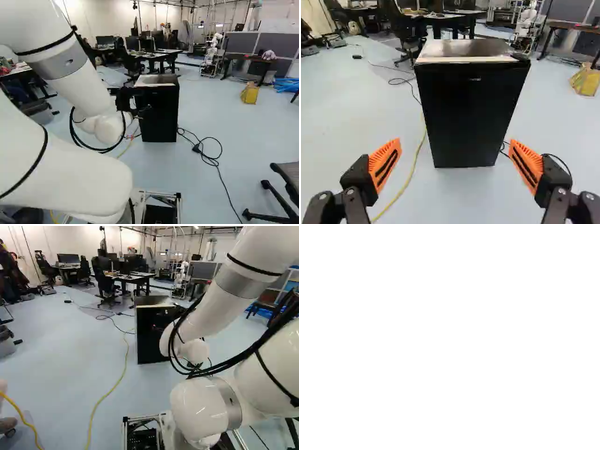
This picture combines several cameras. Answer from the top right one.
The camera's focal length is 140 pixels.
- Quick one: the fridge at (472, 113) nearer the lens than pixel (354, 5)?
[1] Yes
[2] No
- 1
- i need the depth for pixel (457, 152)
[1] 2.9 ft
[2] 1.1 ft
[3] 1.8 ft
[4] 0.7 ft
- 1
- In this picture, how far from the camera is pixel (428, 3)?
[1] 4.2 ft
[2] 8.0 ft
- 2
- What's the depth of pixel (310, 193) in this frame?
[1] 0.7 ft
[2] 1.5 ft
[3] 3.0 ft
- 3
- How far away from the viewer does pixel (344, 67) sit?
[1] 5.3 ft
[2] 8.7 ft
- 2
